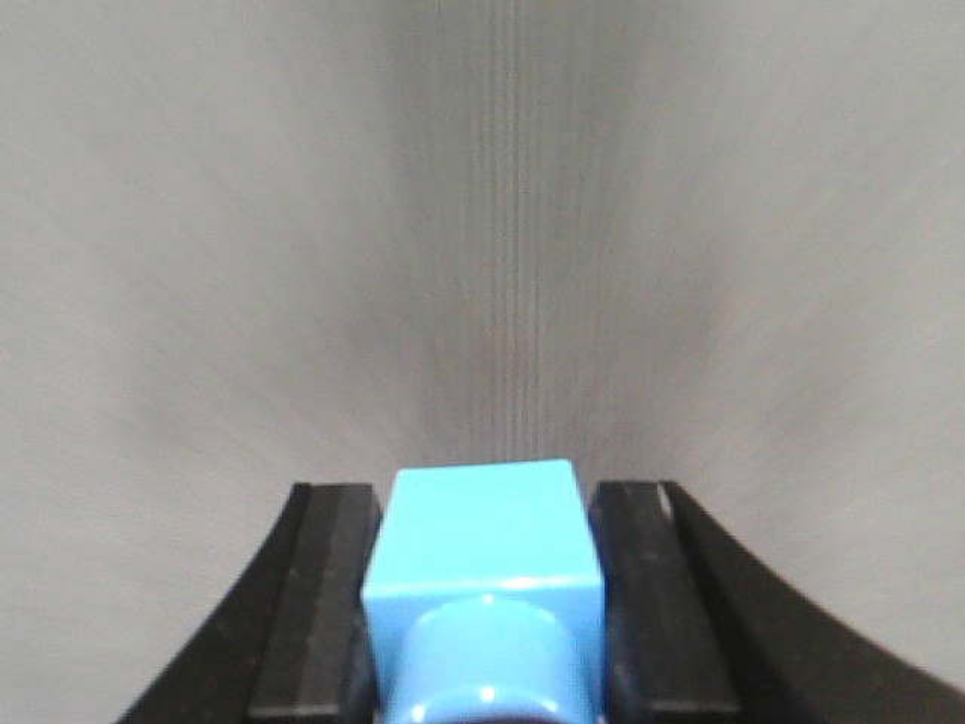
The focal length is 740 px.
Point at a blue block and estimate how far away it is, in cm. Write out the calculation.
Location: (484, 587)
Edge pixels: (362, 592), (602, 592)
Size in the image = 602 - 362 = 240 px
True size ≈ 2.8 cm
Depth = focal length × true size / size in the image = 740 × 2.8 / 240 = 8.6 cm
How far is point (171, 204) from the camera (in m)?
0.152
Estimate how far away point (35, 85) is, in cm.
15.0
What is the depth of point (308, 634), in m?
0.078
